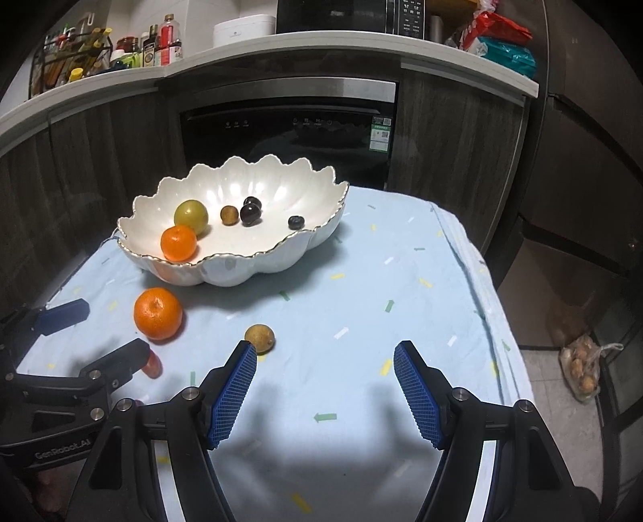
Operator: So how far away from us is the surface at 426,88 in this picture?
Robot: approximately 15.0 inches
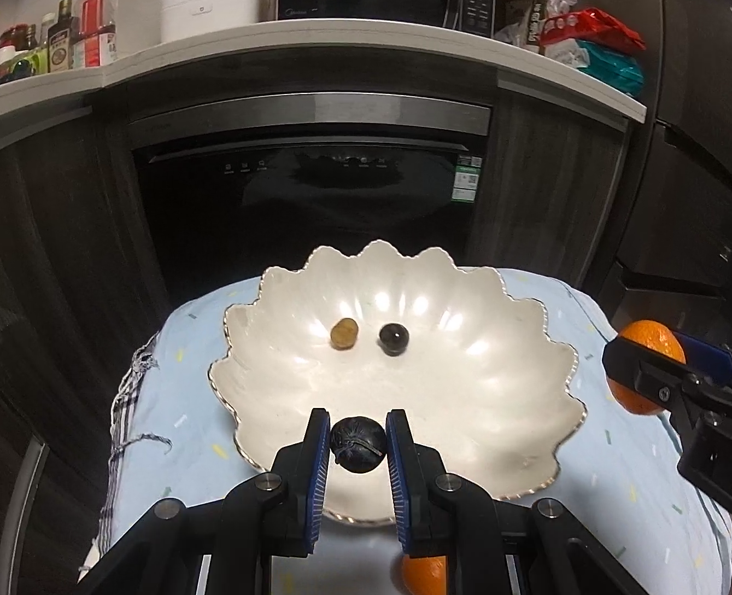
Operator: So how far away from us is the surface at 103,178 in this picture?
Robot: approximately 15.6 inches
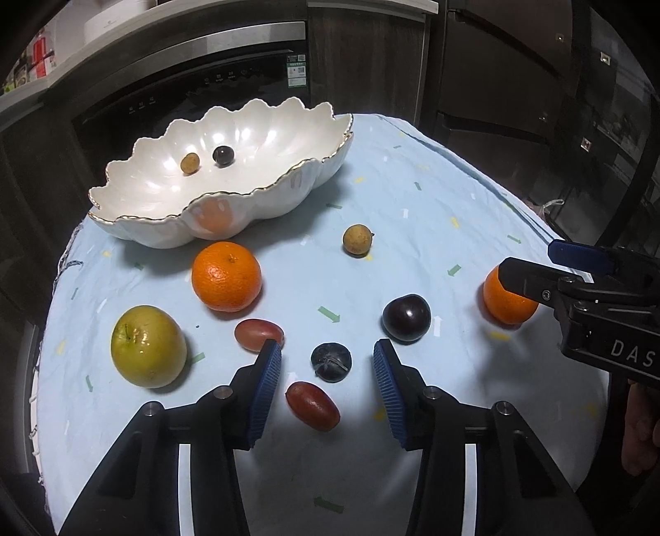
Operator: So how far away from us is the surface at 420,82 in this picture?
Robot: approximately 19.7 inches
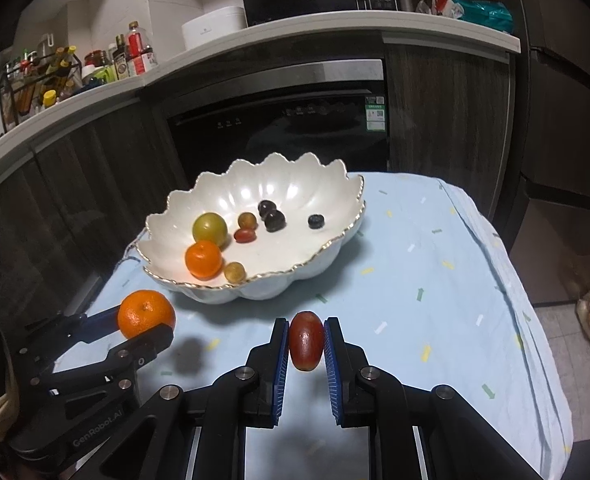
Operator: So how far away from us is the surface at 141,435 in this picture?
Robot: approximately 1.6 inches
